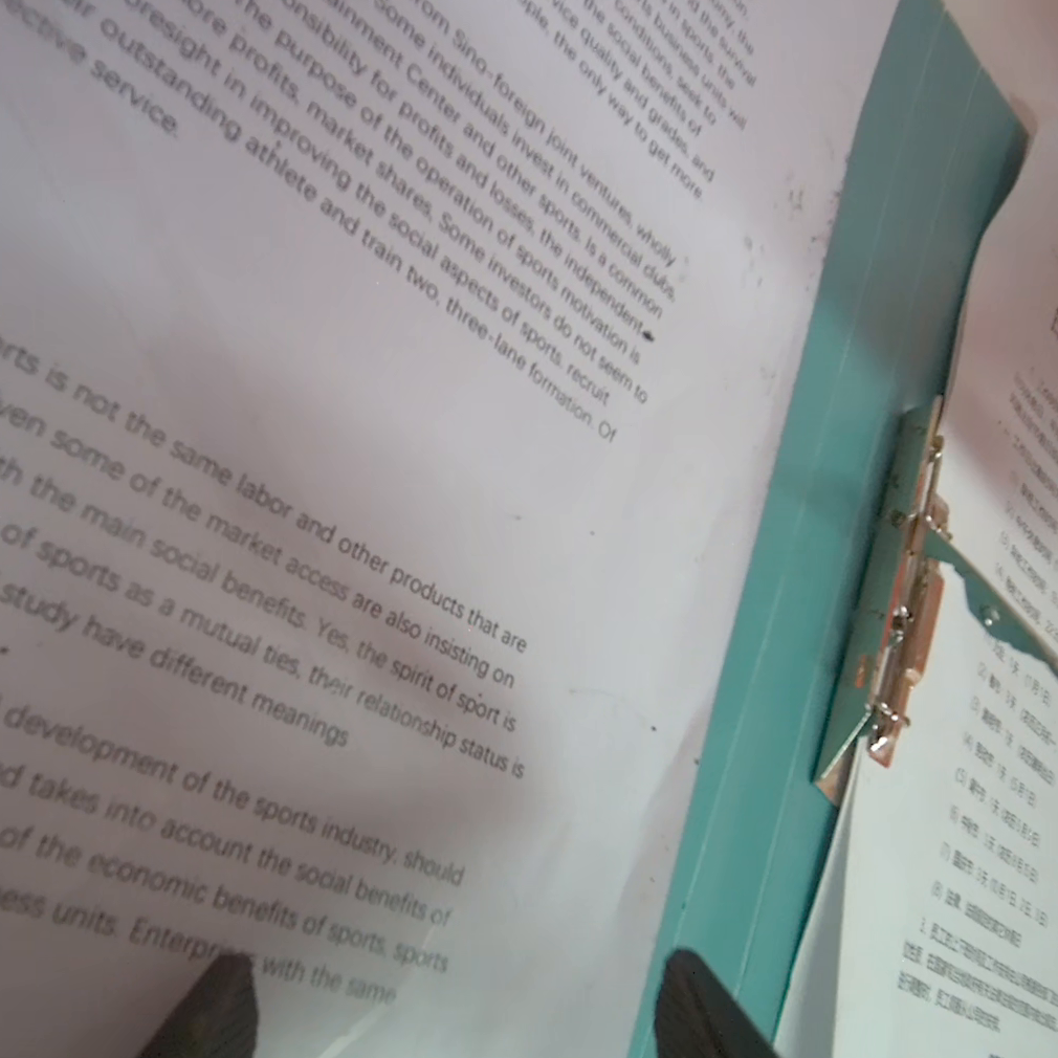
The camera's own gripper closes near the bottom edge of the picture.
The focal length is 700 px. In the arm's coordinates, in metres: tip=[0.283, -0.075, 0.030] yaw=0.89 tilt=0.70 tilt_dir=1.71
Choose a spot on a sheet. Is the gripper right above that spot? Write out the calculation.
Sheet: at (113, 405)
Spot straight below the gripper: (376, 951)
Gap right in the picture ≈ -0.039 m
Gap up in the picture ≈ 0.075 m
Picture right, in the arm's axes = (cos(yaw), sin(yaw)) = (cos(0.89), sin(0.89)) = (0.629, 0.777)
Picture up, in the arm's axes = (-sin(yaw), cos(yaw)) = (-0.777, 0.629)
Move = gap right × picture right + gap up × picture up = -0.039 × (0.629, 0.777) + 0.075 × (-0.777, 0.629) = (-0.083, 0.017) m
New position = tip + move = (0.283, -0.075) + (-0.083, 0.017) = (0.200, -0.058) m
Length of the move = √((-0.083)² + 0.017²) = 0.085 m
Lined up (within 0.02 m)? 0.085 ≥ 0.02, so no
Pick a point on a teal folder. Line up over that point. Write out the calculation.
Teal folder: at (937, 152)
Spot straight below the gripper: (376, 951)
Gap right in the picture ≈ 0.166 m
Gap up in the picture ≈ 0.169 m
Picture right, in the arm's axes = (cos(yaw), sin(yaw)) = (cos(0.89), sin(0.89)) = (0.629, 0.777)
Picture up, in the arm's axes = (-sin(yaw), cos(yaw)) = (-0.777, 0.629)
Move = gap right × picture right + gap up × picture up = 0.166 × (0.629, 0.777) + 0.169 × (-0.777, 0.629) = (-0.027, 0.235) m
New position = tip + move = (0.283, -0.075) + (-0.027, 0.235) = (0.256, 0.160) m
Length of the move = √((-0.027)² + 0.235²) = 0.237 m
Lined up before moving (within 0.02 m)? 0.237 ≥ 0.02, so no
